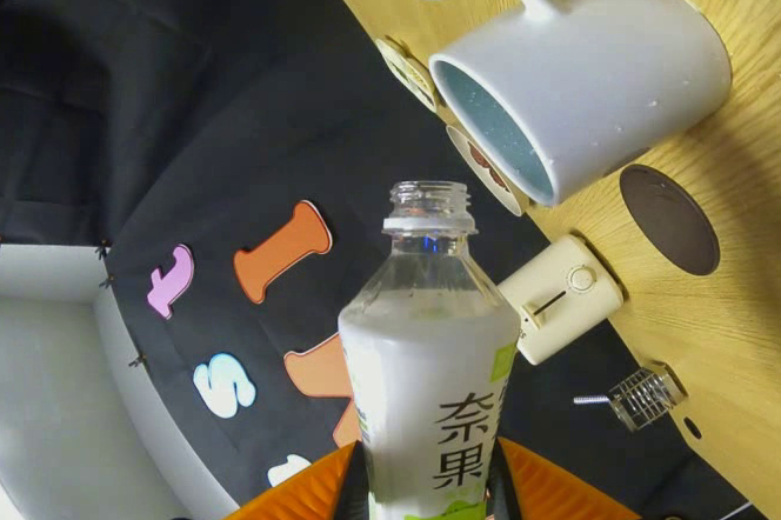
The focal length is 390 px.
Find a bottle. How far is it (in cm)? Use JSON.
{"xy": [428, 399], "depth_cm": 9.9}
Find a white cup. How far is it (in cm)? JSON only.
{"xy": [595, 81], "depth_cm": 7.9}
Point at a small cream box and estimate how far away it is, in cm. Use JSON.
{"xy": [559, 299], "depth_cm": 40.8}
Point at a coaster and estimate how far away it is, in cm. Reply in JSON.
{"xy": [668, 219], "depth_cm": 19.7}
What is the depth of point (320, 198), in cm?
86.3
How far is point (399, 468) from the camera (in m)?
0.108
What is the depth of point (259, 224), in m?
0.923
